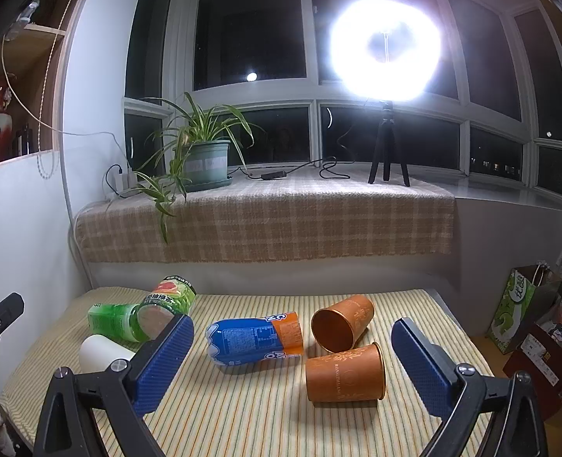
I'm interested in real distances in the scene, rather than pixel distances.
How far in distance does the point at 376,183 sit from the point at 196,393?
1.685 feet

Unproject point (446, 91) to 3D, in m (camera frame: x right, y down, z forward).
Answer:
(0.882, -0.763, 0.921)

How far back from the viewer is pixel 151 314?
0.310 metres

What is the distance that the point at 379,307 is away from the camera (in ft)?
1.300

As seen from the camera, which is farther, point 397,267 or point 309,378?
point 397,267

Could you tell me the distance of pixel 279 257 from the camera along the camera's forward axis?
0.466 m

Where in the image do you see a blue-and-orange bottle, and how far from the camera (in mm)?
[255, 341], 277 mm

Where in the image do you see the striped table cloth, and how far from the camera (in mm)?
(250,423), 204 mm

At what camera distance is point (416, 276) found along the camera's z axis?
17.90 inches

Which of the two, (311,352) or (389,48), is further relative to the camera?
(389,48)

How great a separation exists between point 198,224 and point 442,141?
124.4cm

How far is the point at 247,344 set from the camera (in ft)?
0.898

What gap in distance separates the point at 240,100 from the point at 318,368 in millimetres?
1147

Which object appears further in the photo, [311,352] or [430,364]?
[311,352]

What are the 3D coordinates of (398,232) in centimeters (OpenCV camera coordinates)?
(22.8, 0.5, 43.0)

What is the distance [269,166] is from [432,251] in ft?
2.759

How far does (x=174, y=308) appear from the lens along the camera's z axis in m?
0.318

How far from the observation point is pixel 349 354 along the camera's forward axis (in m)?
0.228

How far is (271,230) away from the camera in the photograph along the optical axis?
450 mm
